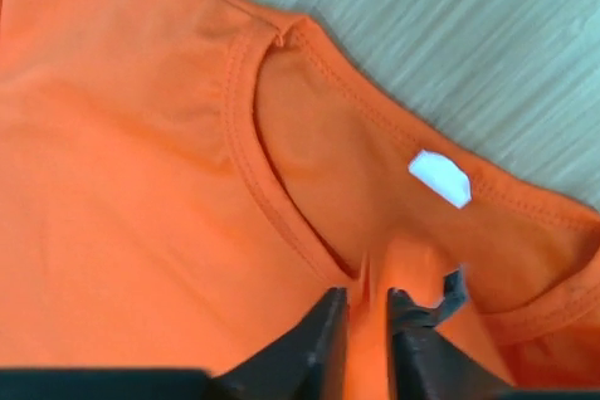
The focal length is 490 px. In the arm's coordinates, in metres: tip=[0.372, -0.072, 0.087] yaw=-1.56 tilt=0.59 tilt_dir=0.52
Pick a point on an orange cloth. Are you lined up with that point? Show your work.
Orange cloth: pixel (186, 165)
Going straight down, the gripper lands at: (421, 224)
Offset right in the image ≈ -0.116 m
Offset up in the image ≈ 0.019 m
Image right, in the arm's axes = (cos(yaw), sin(yaw)) = (cos(-1.56), sin(-1.56)) = (0.011, -1.000)
Image up, in the arm's axes = (-sin(yaw), cos(yaw)) = (1.000, 0.011)
Move = offset right · image right + offset up · image up = -0.116 · (0.011, -1.000) + 0.019 · (1.000, 0.011) = (0.018, 0.116) m
Target = tip + move = (0.372, -0.072) + (0.018, 0.116) = (0.390, 0.044) m
Distance to move = √(0.018² + 0.116²) = 0.117 m
Lined up (within 0.02 m)? 0.117 ≥ 0.02, so no
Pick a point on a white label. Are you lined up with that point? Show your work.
White label: pixel (429, 166)
Going straight down, the gripper lands at: (421, 224)
Offset right in the image ≈ 0.003 m
Offset up in the image ≈ 0.027 m
Image right, in the arm's axes = (cos(yaw), sin(yaw)) = (cos(-1.56), sin(-1.56)) = (0.011, -1.000)
Image up, in the arm's axes = (-sin(yaw), cos(yaw)) = (1.000, 0.011)
Move = offset right · image right + offset up · image up = 0.003 · (0.011, -1.000) + 0.027 · (1.000, 0.011) = (0.027, -0.003) m
Target = tip + move = (0.372, -0.072) + (0.027, -0.003) = (0.399, -0.075) m
Distance to move = √(0.027² + (-0.003)²) = 0.027 m
Lined up (within 0.02 m)? 0.027 ≥ 0.02, so no
